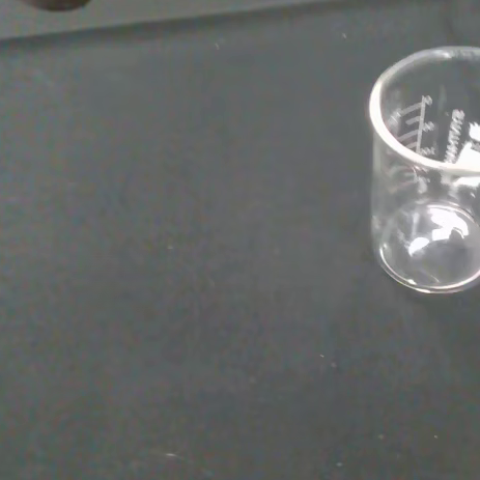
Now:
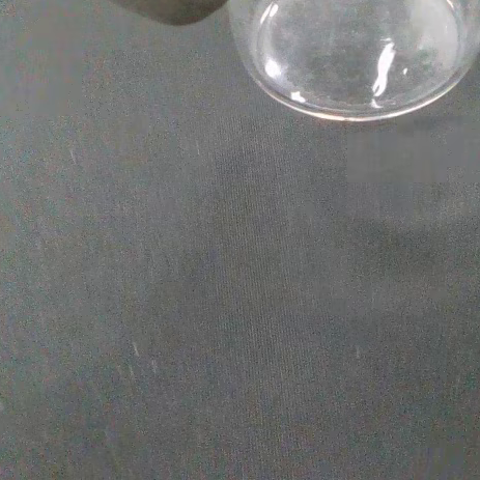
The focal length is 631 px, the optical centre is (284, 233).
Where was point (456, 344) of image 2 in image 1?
out of view
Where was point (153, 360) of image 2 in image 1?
[329, 364]
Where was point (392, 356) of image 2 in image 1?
[459, 367]
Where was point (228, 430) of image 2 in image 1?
[372, 402]
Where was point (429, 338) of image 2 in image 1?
[479, 358]
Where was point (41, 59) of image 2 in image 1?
[247, 190]
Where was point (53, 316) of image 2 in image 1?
[273, 339]
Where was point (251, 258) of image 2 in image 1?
[378, 311]
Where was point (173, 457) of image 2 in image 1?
[345, 414]
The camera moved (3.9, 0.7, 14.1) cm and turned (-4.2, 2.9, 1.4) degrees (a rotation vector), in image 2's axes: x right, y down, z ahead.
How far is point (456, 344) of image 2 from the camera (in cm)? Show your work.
Same point in image 1: out of view, so can't triangulate
Depth: about 15.4 cm
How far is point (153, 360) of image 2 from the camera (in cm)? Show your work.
Same point in image 1: (329, 364)
Lens distortion: small
Corrected for the turn = (329, 364) rotated by (4.2, -2.9, -1.4) degrees = (299, 315)
Shift in x = 299 - 153 = 146 px
Pixels from centre = 299 - 284 = 15 px
Depth = (focal length * move right - pixels from centre * move ahead) / shift = (631 * 3.9 - 15 * 14.1) / 146 = (2460.9 - 211.5) / 146 = 2249.4 / 146 = 15.4 cm
